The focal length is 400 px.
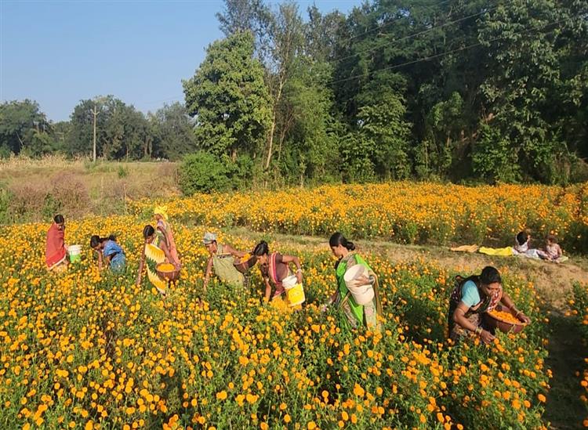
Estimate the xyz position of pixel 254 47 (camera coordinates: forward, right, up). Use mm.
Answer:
(19672, -1935, 8200)

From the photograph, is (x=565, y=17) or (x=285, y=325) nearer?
(x=285, y=325)

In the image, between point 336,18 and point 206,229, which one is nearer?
point 206,229

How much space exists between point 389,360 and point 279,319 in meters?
1.17

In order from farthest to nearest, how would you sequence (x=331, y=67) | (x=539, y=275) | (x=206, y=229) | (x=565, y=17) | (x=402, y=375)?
1. (x=331, y=67)
2. (x=565, y=17)
3. (x=206, y=229)
4. (x=539, y=275)
5. (x=402, y=375)

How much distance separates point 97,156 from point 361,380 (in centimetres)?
4582

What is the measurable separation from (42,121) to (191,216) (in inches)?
1805

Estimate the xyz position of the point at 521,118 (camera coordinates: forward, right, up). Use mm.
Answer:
(17609, 9965, 4219)

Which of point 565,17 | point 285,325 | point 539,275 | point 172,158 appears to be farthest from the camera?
point 172,158

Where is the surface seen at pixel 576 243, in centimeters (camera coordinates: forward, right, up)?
(799, 561, -58)

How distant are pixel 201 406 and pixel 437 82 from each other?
23.1 meters

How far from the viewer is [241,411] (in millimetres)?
2752

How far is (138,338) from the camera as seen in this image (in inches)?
151

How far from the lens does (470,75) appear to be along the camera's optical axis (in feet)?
66.9

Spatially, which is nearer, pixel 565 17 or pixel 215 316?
pixel 215 316

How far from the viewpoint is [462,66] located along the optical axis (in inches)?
810

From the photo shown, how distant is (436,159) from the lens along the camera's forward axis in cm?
2145

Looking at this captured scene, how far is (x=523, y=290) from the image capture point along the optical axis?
5.16 metres

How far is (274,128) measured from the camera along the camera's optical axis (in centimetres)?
2219

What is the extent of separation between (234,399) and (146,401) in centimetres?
67

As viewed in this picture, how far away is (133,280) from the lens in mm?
5711

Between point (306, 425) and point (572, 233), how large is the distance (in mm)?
7748

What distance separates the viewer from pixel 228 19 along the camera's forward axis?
73.4ft
